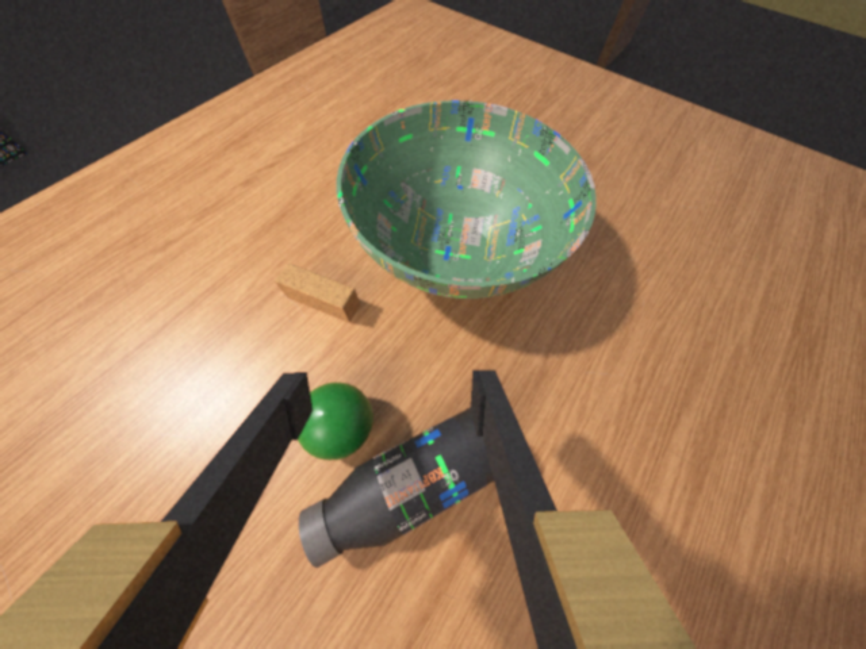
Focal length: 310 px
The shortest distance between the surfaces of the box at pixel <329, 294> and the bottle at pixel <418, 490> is 10.4 centimetres.
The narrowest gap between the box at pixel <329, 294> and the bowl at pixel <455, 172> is 3.0 centimetres.
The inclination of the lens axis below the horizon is 65 degrees.
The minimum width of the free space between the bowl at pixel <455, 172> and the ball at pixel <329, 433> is 7.4 centimetres.
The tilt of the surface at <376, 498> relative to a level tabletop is 3 degrees.
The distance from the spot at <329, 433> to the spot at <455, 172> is 24.1 centimetres.
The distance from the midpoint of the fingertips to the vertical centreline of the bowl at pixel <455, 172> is 15.5 centimetres.
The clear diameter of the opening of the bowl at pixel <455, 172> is 17.0 centimetres.
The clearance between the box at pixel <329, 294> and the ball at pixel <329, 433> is 5.6 centimetres.
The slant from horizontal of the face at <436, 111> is 81 degrees.
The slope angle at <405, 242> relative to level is 43 degrees.
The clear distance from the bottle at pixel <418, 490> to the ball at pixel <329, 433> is 0.8 centimetres.
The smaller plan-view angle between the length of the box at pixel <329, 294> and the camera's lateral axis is 23 degrees.
